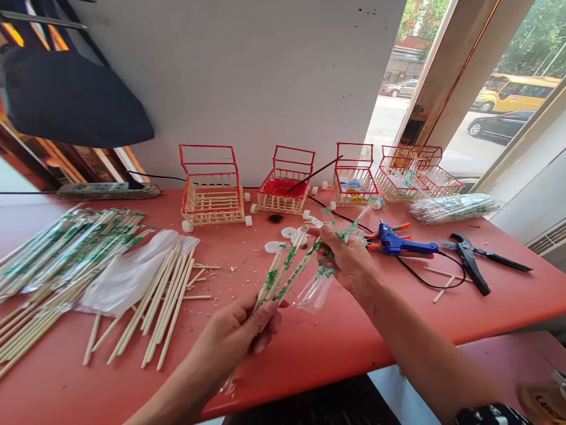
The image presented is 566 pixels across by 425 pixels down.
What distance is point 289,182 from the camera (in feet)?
1.863

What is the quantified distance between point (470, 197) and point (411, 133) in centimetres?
59.5

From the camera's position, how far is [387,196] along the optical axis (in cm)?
57.4

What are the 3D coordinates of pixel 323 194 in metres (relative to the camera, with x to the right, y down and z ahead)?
(0.116, -0.064, 0.625)

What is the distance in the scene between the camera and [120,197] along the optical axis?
2.047 feet

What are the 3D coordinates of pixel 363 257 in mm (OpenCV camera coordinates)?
(111, 82, 294)

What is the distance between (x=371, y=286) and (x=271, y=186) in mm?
391

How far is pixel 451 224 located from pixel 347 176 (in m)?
0.325

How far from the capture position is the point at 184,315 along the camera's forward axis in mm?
361

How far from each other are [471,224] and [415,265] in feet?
0.913

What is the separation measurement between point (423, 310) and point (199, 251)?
1.374ft

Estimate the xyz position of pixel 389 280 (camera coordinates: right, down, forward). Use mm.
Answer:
(195, 166, 385)

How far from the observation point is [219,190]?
22.96 inches

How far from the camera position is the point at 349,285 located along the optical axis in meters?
0.296

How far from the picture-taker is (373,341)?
0.284 m

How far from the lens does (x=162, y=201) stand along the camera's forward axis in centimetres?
63.0

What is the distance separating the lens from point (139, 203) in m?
0.618
